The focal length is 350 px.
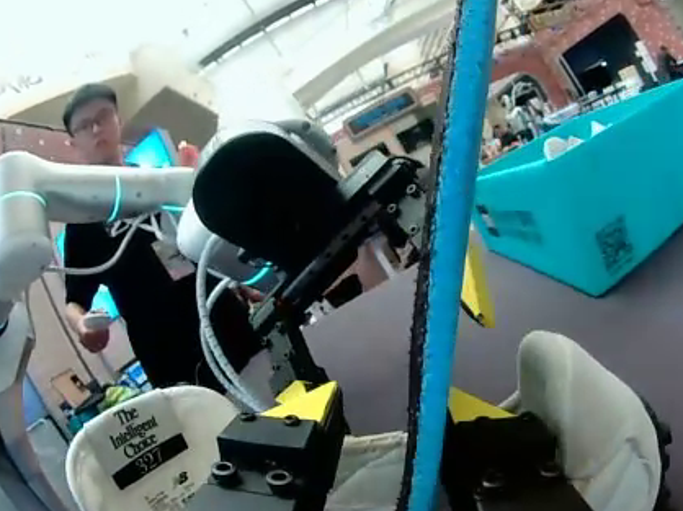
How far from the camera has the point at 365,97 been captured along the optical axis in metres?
7.08

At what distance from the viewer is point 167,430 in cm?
11.1

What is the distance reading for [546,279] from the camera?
360mm

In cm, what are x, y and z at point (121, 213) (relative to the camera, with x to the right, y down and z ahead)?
(-42.3, -8.0, 55.6)

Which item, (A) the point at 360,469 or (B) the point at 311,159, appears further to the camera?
(B) the point at 311,159

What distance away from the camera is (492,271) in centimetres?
49.7

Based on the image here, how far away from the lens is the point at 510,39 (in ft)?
18.38

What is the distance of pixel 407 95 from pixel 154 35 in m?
5.43

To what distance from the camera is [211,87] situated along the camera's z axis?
6297 millimetres

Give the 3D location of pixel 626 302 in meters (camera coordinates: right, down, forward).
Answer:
(0.246, 0.042, 0.222)

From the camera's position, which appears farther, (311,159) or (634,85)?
(634,85)

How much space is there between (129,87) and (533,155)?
6.67 meters

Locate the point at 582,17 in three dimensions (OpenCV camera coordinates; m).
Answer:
(4.315, -4.607, 4.092)

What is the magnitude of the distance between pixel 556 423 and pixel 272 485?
8.0 cm

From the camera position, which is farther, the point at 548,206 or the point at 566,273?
the point at 566,273

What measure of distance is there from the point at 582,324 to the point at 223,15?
7.38 m

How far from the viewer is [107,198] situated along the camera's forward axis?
1.670ft

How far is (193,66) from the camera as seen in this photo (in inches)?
230.47

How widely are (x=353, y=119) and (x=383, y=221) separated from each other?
7.62 metres

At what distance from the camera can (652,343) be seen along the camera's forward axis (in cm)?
16.4

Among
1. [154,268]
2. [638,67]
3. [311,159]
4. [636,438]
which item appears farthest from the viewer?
[638,67]

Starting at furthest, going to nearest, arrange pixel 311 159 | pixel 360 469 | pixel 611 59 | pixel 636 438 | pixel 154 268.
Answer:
pixel 611 59 > pixel 154 268 > pixel 311 159 > pixel 360 469 > pixel 636 438

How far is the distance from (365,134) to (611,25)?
18.870ft
